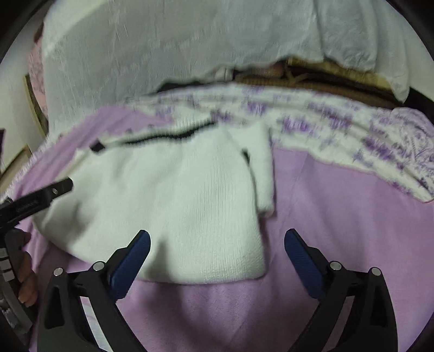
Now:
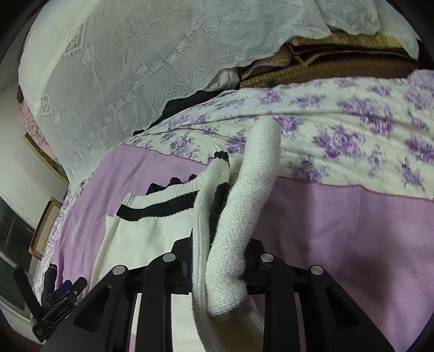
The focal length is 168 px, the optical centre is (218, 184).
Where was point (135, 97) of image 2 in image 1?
[139, 67]
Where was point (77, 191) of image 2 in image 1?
[54, 141]
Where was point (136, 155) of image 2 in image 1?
[122, 113]
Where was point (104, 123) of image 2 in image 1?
[102, 83]
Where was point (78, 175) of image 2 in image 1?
[59, 127]
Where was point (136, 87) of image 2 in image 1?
[144, 59]
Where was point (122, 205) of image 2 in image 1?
[97, 141]
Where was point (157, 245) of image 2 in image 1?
[118, 165]
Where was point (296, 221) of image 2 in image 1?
hidden
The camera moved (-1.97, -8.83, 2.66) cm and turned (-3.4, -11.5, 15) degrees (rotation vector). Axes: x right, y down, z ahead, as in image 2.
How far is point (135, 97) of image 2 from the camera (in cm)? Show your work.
Match in image 1: (139, 67)
Lens distortion: too large to triangulate
Depth: about 51.2 cm
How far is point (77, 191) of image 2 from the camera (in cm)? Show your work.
Match in image 1: (54, 141)
Lens distortion: too large to triangulate
Depth: about 69.9 cm
